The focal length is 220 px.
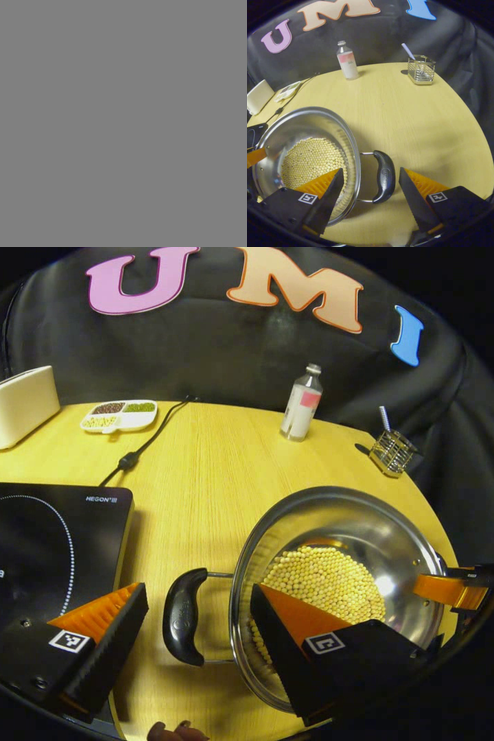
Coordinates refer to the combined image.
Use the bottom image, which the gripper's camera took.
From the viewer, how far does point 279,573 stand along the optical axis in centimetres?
20.5

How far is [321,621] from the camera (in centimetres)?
9.5

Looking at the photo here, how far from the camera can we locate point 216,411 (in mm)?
494

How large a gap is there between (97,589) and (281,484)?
0.285m

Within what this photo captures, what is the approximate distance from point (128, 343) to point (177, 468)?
427 millimetres

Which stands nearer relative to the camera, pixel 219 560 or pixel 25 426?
pixel 219 560

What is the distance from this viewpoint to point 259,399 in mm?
548

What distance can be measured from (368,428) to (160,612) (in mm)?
768

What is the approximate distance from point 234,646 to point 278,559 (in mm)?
124

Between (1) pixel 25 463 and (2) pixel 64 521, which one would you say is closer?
(2) pixel 64 521

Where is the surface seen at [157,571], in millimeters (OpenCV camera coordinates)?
(-85, 88, 189)

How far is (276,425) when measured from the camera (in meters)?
0.496

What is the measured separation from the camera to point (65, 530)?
0.462ft

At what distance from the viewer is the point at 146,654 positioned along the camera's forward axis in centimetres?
12.4

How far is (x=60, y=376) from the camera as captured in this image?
36.8 cm

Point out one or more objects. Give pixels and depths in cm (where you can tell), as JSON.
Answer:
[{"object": "black induction cooktop", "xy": [22, 557], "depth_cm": 10.4}, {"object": "cream toaster", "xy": [15, 406]}, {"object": "wire holder", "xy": [392, 451]}, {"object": "black power cord", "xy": [145, 445]}, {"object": "small bottle", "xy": [301, 403], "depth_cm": 38.5}, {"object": "steel pot", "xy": [344, 497], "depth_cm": 21.7}]

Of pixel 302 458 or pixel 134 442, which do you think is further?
pixel 302 458

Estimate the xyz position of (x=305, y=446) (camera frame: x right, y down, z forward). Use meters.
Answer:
(0.127, -0.113, 0.447)
